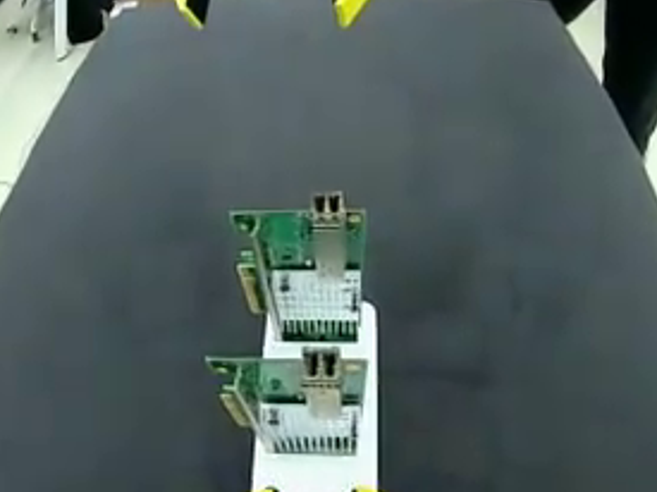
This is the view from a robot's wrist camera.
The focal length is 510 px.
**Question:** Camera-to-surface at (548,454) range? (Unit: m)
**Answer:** 0.294 m

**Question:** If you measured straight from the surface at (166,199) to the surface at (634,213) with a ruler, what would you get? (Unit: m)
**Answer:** 0.435 m

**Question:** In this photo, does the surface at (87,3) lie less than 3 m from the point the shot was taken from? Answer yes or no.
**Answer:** yes

